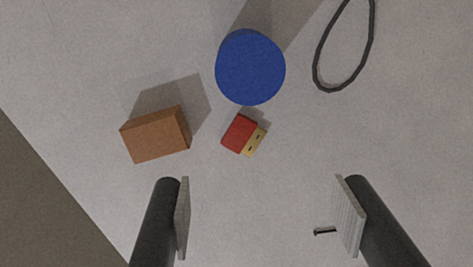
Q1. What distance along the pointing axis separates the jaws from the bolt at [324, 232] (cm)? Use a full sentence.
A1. The approach-axis offset between the TCP and the bolt at [324, 232] is 15.6 cm.

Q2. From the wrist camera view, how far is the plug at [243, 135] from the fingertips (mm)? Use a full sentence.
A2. The separation between the fingertips and the plug at [243, 135] measures 169 mm.

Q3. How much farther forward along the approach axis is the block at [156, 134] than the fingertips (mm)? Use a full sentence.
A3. Only counting the approach direction, the block at [156, 134] is forward of the fingertip plane by 143 mm.

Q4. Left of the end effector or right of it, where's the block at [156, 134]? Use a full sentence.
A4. For alignment with the block at [156, 134], the direction of travel is left.

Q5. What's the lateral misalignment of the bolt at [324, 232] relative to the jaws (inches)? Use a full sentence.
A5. Compared with the fingertips, the bolt at [324, 232] sits off to the side by 3.3 in right.

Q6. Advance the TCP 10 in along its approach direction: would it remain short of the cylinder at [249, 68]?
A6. No.

